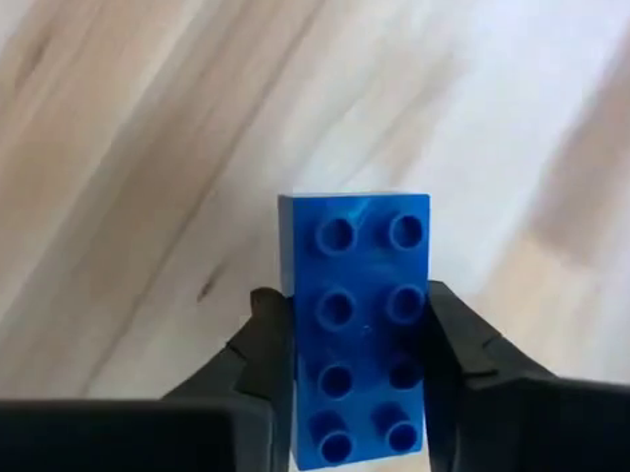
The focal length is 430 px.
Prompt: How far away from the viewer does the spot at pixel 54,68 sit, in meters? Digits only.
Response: 0.130

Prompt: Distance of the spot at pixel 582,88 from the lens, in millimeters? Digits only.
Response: 161

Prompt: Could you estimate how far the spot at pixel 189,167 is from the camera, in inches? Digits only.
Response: 5.4

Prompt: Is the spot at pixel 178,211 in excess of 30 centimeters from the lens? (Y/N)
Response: N

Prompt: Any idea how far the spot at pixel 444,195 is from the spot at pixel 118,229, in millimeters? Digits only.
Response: 109

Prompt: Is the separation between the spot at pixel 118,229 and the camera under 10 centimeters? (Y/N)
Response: N

